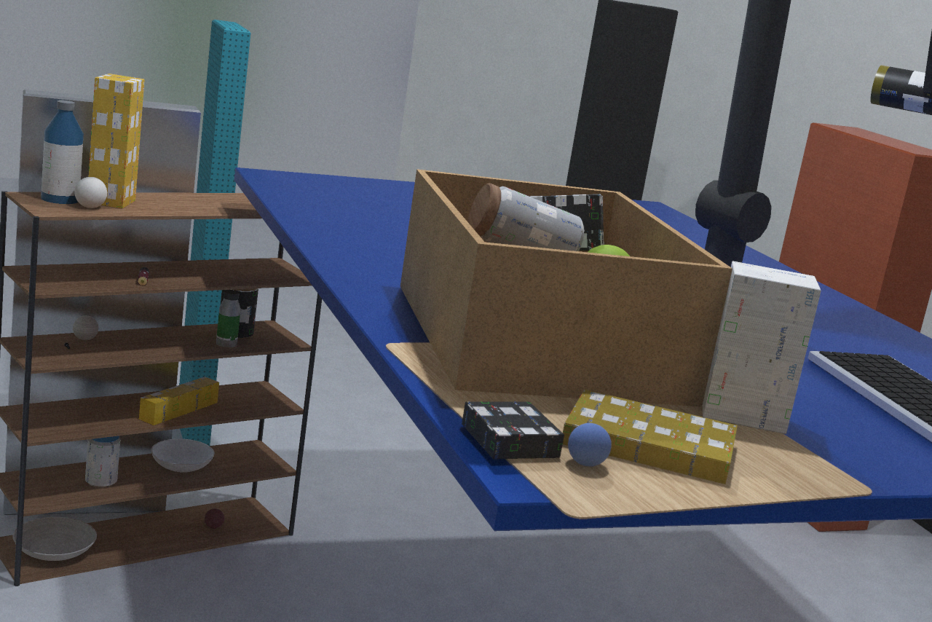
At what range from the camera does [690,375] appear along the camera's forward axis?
142.7 cm

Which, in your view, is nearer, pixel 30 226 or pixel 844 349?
pixel 844 349

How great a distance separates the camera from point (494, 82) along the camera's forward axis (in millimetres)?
5948

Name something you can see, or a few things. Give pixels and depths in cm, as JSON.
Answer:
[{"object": "book", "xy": [657, 435], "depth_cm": 126.4}, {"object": "box", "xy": [761, 347], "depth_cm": 137.4}]

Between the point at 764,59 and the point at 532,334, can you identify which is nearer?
the point at 532,334

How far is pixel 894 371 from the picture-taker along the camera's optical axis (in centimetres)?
165.7

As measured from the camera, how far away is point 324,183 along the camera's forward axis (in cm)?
236.0

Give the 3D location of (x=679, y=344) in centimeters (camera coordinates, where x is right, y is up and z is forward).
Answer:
(24.6, -3.9, 141.2)

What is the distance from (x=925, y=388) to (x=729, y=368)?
0.371 meters

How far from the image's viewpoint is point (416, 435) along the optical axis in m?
3.320

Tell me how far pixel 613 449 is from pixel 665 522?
10.4 cm

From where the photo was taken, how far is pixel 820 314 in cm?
196.7

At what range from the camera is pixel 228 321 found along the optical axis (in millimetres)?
2466

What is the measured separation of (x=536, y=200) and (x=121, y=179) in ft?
3.399

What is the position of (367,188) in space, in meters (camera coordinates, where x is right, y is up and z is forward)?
(-0.192, 0.238, 2.382)

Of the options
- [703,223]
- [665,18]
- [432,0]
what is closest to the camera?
[703,223]

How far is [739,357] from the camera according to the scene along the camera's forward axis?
138.1 centimetres

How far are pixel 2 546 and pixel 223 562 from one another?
43.4cm
